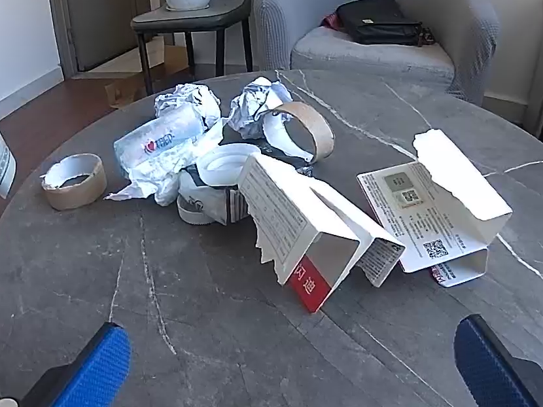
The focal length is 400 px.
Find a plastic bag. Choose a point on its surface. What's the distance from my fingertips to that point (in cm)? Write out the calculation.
Where the fingertips would meet: at (294, 316), depth ≈ 12.9 cm
Plastic bag: at (152, 155), depth ≈ 22.5 cm
Ahead = object depth - fingertip depth = 22.5 - 12.9 = 9.6 cm
Right of the fingertips ≈ -8.3 cm
Down from the fingertips ≈ -6.6 cm
Straight-line distance = √(ahead² + right² + down²) = √(9.6² + (-8.3)² + (-6.6)²) = 14.3 cm
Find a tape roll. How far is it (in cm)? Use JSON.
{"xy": [65, 190], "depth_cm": 24.9}
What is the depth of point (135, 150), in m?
0.22
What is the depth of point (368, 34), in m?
1.17
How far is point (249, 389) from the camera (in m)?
0.16
